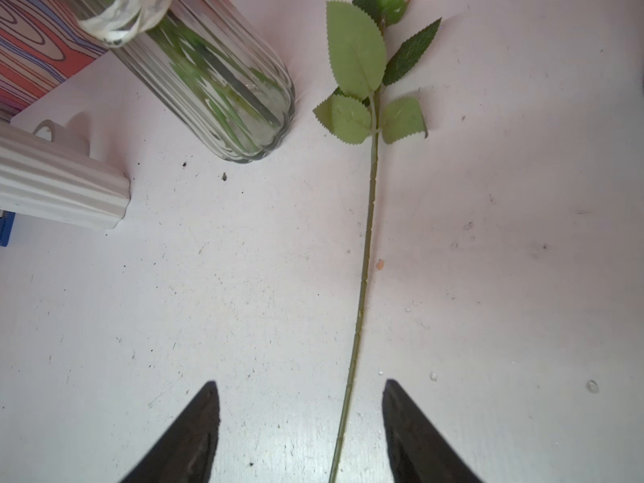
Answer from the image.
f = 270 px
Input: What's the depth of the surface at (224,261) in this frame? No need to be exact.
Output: Around 0.27 m
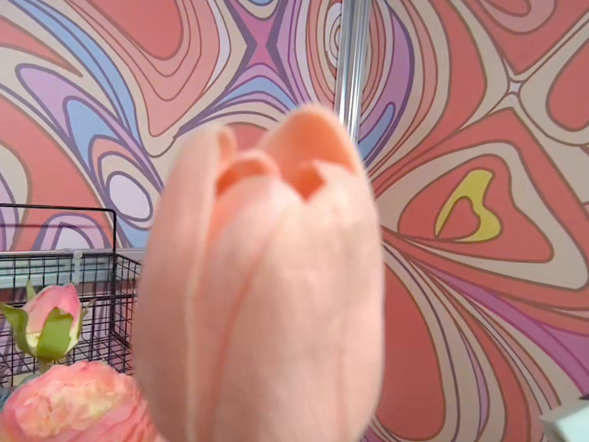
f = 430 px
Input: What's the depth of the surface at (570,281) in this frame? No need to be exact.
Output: Around 0.54 m
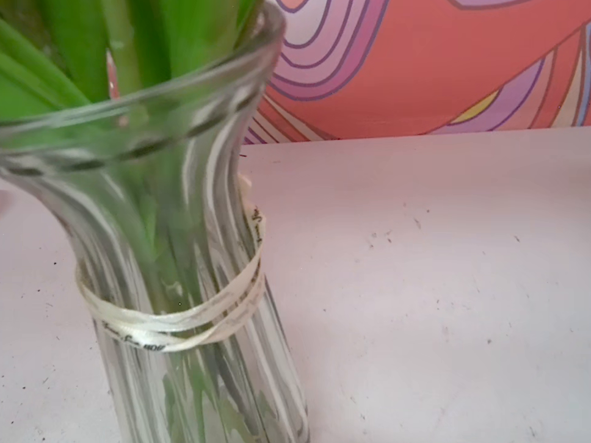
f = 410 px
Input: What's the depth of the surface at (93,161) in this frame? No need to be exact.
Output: Around 0.09 m
